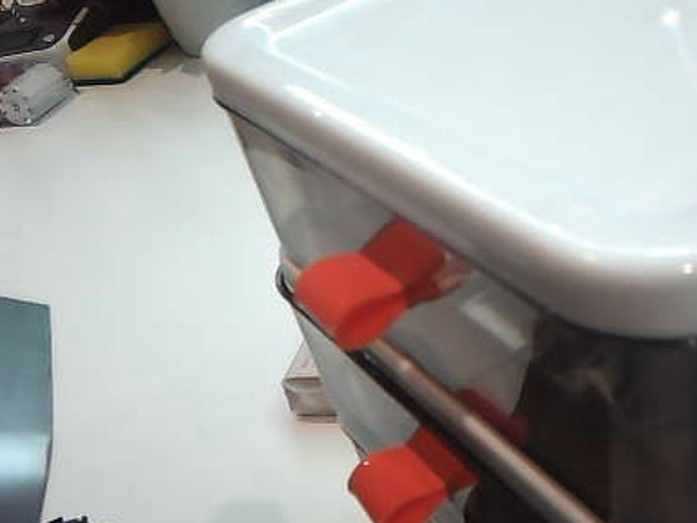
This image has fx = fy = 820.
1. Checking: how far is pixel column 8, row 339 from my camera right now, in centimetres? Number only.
14.1
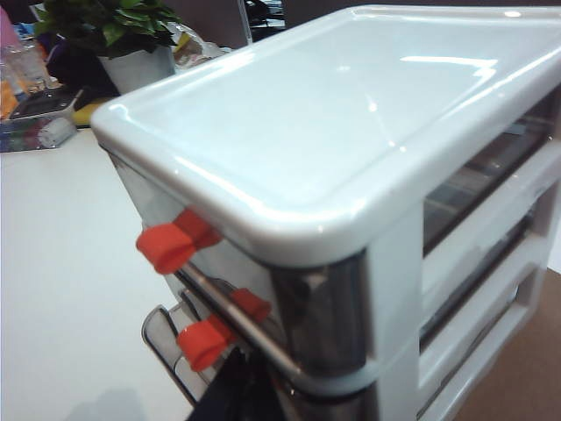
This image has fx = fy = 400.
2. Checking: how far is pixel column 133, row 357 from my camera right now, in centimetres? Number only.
36.6
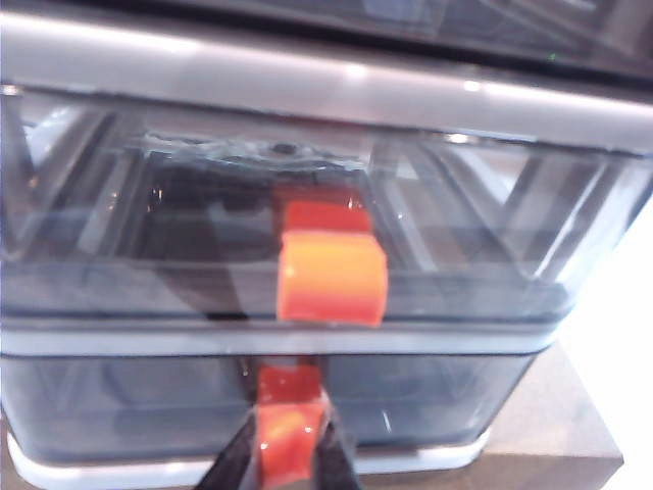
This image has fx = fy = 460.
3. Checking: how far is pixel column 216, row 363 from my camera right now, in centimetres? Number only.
12.0
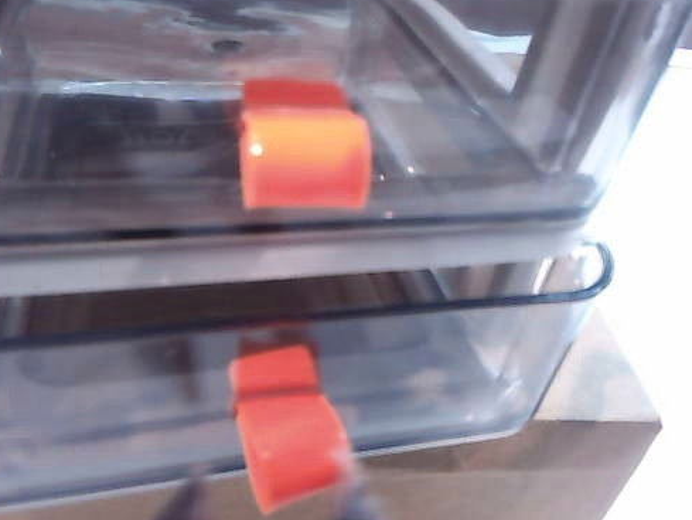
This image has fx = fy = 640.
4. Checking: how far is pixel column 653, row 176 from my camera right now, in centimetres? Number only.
48.7
